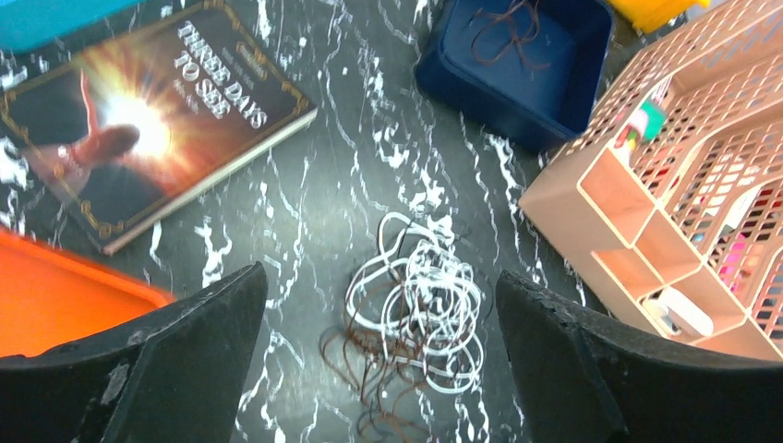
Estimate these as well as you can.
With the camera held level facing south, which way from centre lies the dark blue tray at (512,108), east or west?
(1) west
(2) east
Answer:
(1) west
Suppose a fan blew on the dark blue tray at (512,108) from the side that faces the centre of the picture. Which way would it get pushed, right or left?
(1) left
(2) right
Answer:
(2) right
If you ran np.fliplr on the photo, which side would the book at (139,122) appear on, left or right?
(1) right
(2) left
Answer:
(1) right
